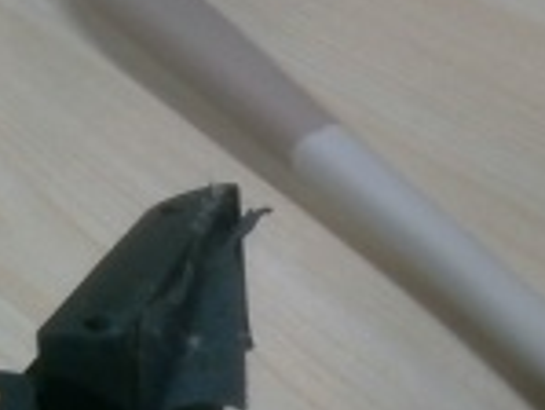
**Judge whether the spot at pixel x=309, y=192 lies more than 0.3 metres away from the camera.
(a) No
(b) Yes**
a

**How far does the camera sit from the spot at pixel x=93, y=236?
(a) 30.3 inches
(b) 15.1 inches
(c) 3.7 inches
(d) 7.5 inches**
d

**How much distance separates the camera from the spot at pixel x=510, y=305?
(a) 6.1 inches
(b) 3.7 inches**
a

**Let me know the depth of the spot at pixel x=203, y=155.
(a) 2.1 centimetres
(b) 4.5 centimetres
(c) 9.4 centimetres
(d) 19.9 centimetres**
d

